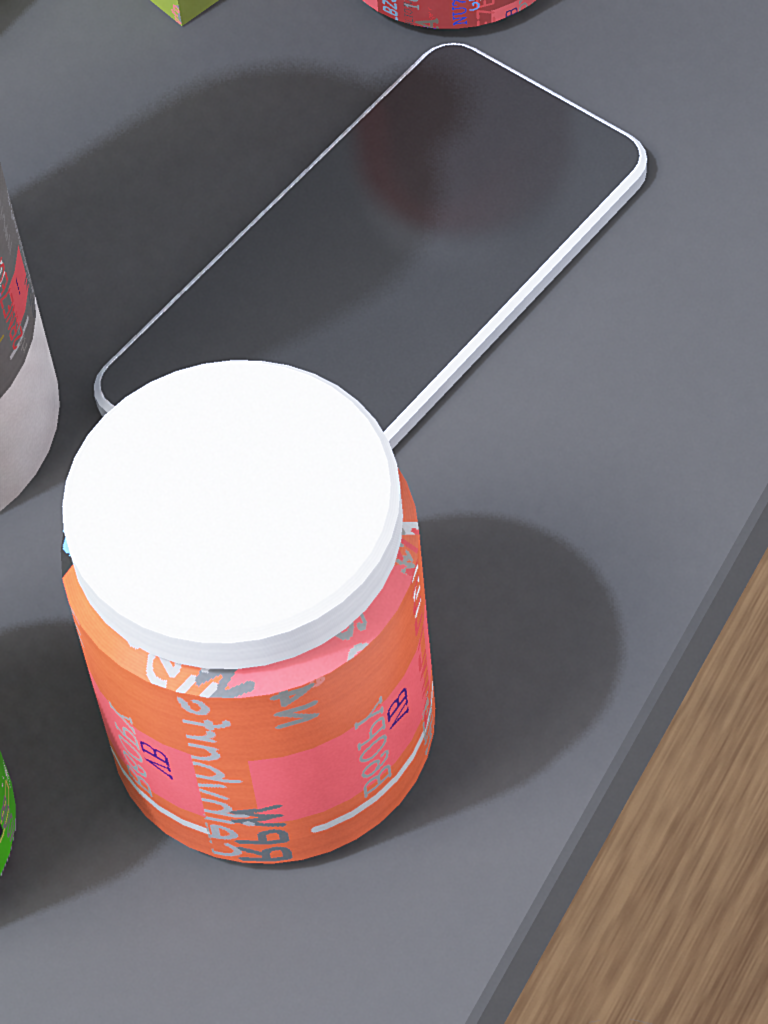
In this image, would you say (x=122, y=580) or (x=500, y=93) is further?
(x=500, y=93)

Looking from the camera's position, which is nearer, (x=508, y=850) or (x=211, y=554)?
(x=211, y=554)

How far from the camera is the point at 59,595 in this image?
75.0 cm

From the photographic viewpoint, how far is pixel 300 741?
65.1cm

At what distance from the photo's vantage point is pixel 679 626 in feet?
2.41

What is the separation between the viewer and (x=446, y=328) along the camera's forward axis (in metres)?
0.78

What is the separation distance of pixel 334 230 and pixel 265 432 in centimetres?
16.7

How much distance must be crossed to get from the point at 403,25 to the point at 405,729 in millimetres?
255

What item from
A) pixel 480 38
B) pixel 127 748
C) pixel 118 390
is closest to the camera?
pixel 127 748

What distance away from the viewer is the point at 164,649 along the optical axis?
0.62 m

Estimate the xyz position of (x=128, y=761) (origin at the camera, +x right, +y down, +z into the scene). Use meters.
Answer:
(-0.060, 0.059, 0.686)

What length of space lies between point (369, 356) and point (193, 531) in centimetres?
15.6

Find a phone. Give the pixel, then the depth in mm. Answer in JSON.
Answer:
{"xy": [402, 242], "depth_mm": 796}

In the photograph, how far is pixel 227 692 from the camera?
2.069 feet

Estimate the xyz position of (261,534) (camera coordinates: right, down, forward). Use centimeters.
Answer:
(-2.6, 0.5, 62.9)

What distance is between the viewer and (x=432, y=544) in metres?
0.75

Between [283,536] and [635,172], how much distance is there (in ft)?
0.73

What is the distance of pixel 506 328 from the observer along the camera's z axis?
2.578ft
